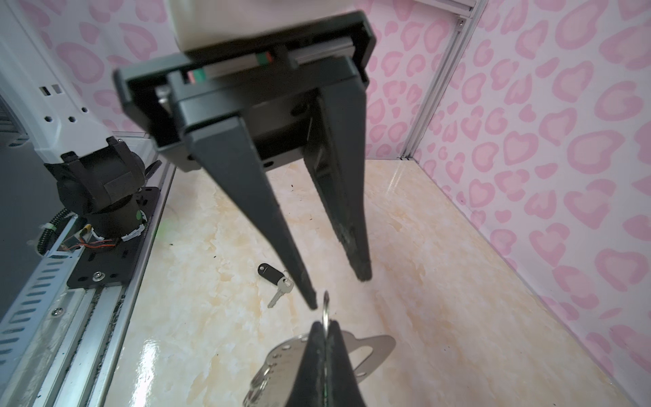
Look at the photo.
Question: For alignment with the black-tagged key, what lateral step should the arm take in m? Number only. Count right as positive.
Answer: -0.089

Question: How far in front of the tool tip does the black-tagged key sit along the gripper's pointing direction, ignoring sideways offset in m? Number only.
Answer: 0.231

